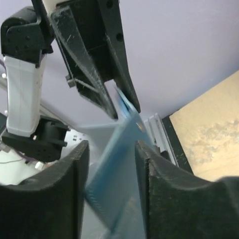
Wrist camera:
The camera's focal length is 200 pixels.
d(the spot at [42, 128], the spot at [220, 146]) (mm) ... 464
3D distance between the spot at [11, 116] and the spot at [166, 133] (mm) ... 513
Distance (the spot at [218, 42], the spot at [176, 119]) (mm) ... 279
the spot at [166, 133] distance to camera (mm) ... 711
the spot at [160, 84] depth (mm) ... 710
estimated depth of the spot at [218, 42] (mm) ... 621
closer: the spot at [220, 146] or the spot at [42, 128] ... spot at [42, 128]
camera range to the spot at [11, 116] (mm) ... 378
